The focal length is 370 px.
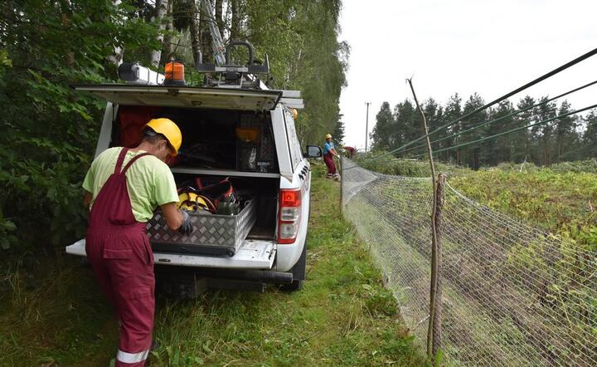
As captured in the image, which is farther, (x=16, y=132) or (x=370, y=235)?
(x=370, y=235)

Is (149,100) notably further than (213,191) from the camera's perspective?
No

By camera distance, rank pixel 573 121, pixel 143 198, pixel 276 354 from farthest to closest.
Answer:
pixel 573 121
pixel 276 354
pixel 143 198

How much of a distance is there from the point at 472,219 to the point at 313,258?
2.75 meters

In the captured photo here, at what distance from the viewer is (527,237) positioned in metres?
2.25

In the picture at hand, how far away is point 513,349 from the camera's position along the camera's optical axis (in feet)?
7.72

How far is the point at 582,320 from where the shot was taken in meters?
2.52

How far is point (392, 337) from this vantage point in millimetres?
3078

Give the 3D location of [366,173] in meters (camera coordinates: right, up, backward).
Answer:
(1.17, 0.18, -6.29)

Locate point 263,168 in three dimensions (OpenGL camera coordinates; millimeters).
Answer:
(-343, 149, -3582)

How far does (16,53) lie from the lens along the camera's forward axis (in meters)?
3.41

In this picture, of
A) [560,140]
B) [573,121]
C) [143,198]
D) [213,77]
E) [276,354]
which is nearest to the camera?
[143,198]

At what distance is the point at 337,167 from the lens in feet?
52.5

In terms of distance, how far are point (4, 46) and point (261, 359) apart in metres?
3.35

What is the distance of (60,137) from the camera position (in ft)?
11.7

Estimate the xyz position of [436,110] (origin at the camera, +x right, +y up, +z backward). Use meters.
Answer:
(21.88, 11.63, -58.41)

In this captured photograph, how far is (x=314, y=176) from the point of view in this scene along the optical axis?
15219mm

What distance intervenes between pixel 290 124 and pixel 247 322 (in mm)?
2163

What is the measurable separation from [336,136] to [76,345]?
77151 millimetres

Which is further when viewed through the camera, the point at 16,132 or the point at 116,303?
the point at 16,132

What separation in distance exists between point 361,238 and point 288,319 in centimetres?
250

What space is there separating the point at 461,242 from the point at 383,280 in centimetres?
160

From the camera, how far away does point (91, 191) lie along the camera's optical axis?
2436mm
